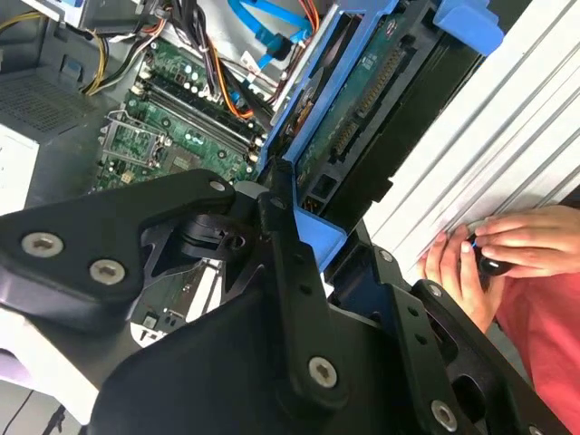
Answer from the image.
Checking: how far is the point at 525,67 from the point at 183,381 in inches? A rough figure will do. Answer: ~19 in
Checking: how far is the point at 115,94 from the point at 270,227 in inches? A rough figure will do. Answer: ~16 in
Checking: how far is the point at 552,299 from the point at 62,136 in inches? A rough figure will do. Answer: ~29 in
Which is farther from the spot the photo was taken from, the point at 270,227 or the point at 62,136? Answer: The point at 62,136
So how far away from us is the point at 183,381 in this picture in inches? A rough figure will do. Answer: ~2 in
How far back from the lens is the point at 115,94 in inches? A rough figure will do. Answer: ~17 in
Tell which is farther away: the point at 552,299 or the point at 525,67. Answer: The point at 552,299
